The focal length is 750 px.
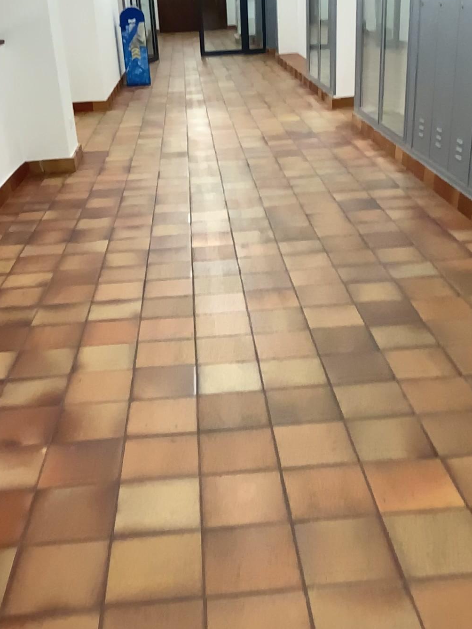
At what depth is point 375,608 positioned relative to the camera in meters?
1.76

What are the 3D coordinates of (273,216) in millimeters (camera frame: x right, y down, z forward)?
(242, -623, 4833)

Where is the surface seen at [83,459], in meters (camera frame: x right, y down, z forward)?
(-0.49, 0.47, 2.41)

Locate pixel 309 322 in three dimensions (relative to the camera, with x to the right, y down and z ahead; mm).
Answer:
(324, 36, 3325)

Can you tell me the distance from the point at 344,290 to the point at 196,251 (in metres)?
1.01

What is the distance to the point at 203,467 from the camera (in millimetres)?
2342

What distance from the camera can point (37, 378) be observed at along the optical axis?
294 centimetres

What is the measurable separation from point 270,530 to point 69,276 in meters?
2.34

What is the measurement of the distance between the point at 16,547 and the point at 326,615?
2.81 feet

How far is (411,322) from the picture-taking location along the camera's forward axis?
10.8ft

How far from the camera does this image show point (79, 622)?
5.78 ft

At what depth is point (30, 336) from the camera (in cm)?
331

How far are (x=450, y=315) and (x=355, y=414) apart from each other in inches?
39.0

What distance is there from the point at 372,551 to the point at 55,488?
97 cm

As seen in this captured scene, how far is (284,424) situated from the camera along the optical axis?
8.36ft

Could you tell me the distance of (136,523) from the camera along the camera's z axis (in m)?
2.10

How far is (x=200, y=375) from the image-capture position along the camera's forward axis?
2899 mm
